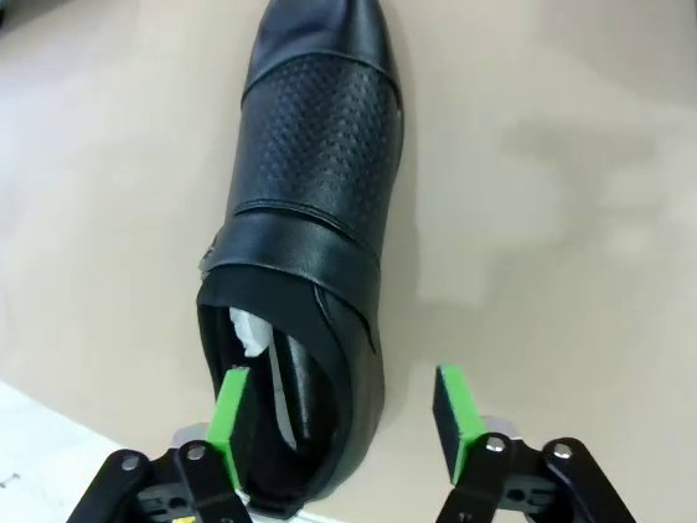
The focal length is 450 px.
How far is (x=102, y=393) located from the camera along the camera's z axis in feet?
1.165

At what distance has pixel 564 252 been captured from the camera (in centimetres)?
21.0

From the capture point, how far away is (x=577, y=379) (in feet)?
0.721

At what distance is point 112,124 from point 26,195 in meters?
0.144

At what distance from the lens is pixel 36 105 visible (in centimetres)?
32.0

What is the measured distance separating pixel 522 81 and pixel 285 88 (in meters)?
0.116

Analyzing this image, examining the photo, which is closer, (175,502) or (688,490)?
(175,502)

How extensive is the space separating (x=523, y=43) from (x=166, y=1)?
0.762ft

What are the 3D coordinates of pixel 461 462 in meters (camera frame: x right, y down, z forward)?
(0.028, 0.049, 0.100)

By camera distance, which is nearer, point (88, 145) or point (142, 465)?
point (142, 465)

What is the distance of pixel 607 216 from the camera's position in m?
0.199

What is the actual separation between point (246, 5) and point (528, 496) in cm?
27.9

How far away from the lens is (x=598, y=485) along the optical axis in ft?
0.267

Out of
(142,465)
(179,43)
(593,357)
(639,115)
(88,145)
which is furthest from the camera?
(88,145)

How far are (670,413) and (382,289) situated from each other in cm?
18.8

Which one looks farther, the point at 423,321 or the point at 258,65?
the point at 423,321

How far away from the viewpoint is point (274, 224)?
17.3cm

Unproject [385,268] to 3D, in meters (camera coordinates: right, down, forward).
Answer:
(0.020, 0.004, 0.244)

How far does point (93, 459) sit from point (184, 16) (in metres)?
0.580

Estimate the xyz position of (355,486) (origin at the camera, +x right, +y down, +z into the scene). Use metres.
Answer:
(0.005, 0.153, 0.281)

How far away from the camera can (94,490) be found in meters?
0.081

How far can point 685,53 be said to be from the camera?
16.5 centimetres

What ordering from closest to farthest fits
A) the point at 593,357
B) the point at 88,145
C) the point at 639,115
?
the point at 639,115 → the point at 593,357 → the point at 88,145
